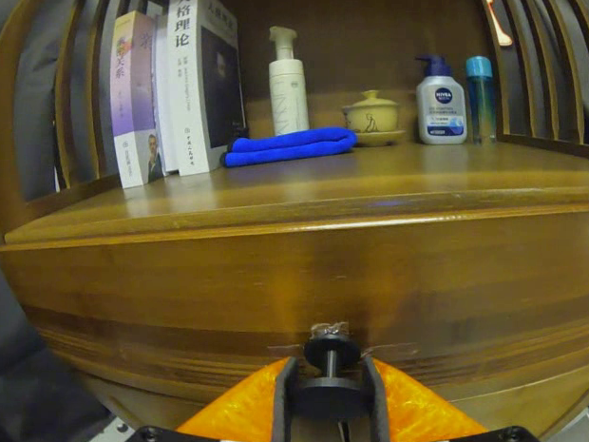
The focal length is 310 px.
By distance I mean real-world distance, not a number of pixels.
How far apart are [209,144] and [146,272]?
8.14 inches

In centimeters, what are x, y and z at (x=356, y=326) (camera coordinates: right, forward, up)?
(2.7, 13.1, -5.5)

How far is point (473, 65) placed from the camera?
30.6 centimetres

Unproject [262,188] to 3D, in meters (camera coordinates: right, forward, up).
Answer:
(-0.017, 0.168, 0.020)

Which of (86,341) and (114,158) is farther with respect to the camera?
(114,158)

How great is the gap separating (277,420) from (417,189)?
11.7 centimetres

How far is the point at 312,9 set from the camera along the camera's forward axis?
38.4 centimetres

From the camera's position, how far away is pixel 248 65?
0.428 metres

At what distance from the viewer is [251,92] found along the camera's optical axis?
44.2 cm

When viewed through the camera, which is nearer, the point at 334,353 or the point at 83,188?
the point at 334,353

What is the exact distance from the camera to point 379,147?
1.147 ft

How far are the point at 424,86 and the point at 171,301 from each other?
377mm

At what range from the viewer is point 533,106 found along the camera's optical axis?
0.954 ft

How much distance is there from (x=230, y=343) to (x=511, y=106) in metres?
0.498

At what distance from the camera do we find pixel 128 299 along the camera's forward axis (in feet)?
0.489

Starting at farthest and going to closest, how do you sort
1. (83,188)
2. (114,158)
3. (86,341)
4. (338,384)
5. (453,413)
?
(114,158) > (83,188) > (86,341) > (338,384) > (453,413)

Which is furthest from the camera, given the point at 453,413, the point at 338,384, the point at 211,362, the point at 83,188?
the point at 83,188

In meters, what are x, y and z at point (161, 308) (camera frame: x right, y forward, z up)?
(-0.071, 0.147, -0.050)

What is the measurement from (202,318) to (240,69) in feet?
1.419

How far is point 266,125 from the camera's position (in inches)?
17.90

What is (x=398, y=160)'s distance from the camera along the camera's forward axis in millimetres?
230

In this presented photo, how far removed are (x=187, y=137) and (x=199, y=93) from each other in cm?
5.3

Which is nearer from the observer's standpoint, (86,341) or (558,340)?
(558,340)
